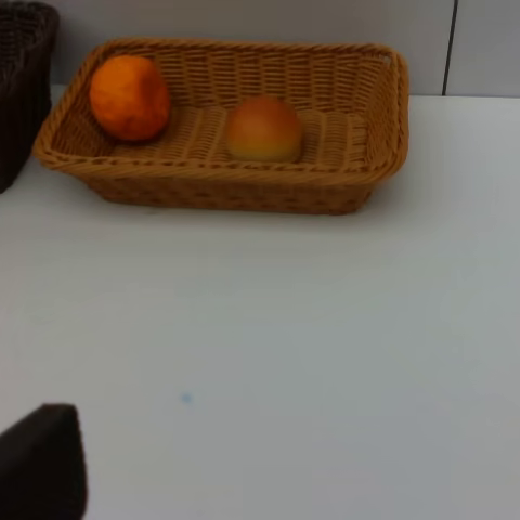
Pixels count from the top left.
**Tool tip moves 20 centimetres along its heading. Still short of the peach afterwards? True or false?**
true

**How far forward until the jaws are level with the light tan basket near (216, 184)?**
39.3 centimetres

**am i left of the light tan basket
True or false?**
false

**The peach right of the gripper? True or false?**
false

